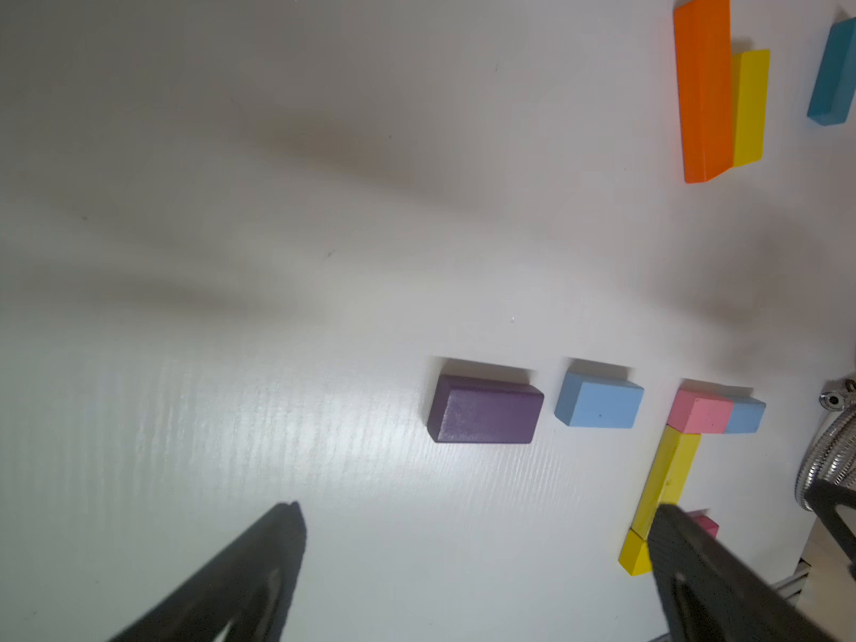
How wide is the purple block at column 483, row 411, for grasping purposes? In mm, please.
30 mm
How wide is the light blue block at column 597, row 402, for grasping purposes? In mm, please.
30 mm
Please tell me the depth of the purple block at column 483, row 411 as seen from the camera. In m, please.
0.182 m
